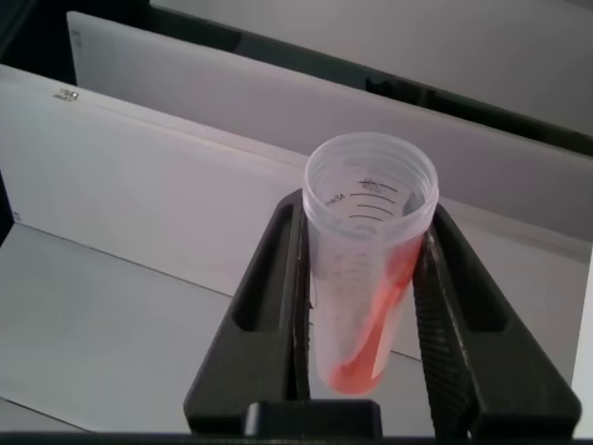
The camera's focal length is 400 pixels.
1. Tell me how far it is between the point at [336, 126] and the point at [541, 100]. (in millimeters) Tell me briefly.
787 millimetres or so.
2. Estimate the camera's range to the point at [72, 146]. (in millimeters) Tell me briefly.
It's roughly 921 millimetres from the lens.
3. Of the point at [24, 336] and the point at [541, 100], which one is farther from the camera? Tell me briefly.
The point at [541, 100], by depth.
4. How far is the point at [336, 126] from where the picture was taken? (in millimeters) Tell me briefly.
Close to 1010 millimetres.
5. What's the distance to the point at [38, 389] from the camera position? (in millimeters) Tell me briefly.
It's 1035 millimetres away.
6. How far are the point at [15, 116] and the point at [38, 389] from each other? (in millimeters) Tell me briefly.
Estimated: 668 millimetres.
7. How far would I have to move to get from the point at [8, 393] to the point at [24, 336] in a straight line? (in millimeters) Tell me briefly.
It comes to 138 millimetres.
